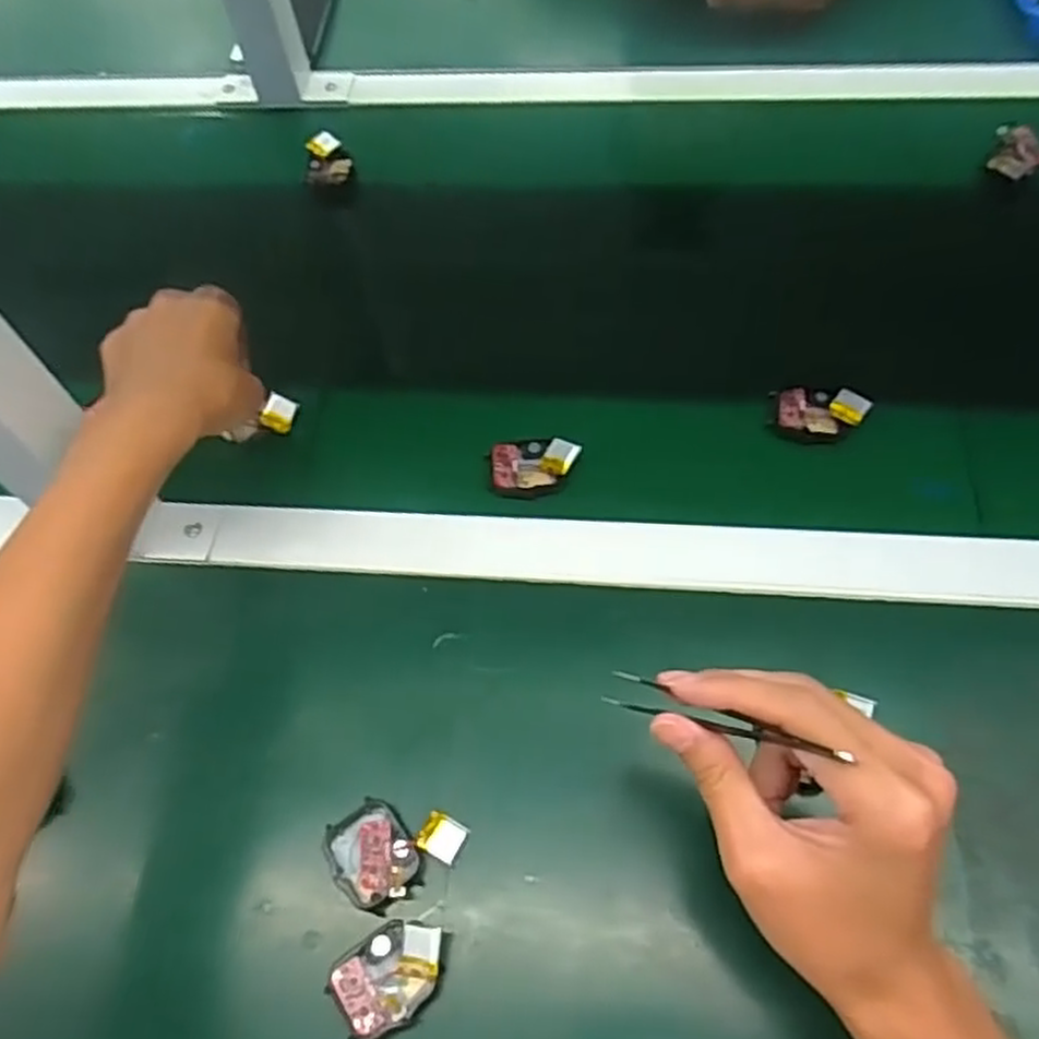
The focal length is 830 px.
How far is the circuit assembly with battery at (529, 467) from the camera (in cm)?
50.6
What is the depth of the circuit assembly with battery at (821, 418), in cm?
51.5
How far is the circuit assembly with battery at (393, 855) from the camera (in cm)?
40.3
